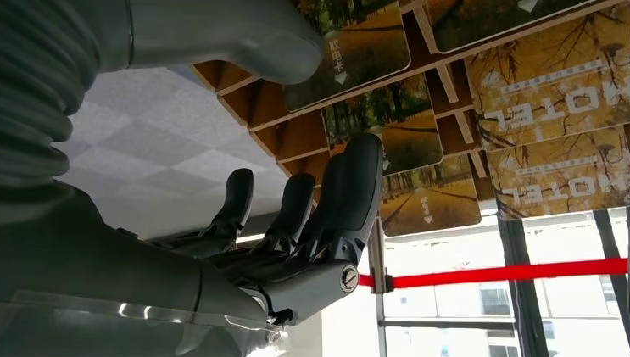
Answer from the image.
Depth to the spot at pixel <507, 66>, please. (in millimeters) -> 147 mm from the camera.
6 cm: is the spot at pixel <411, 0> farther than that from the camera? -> Yes
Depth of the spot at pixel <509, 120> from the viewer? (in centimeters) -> Roughly 14.7 cm from the viewpoint.
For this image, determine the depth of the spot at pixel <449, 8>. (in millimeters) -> Approximately 120 mm.
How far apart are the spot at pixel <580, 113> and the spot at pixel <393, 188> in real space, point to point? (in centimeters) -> Somewhere around 9.6 cm.
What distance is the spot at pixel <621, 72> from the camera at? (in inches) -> Looks like 5.2 in.
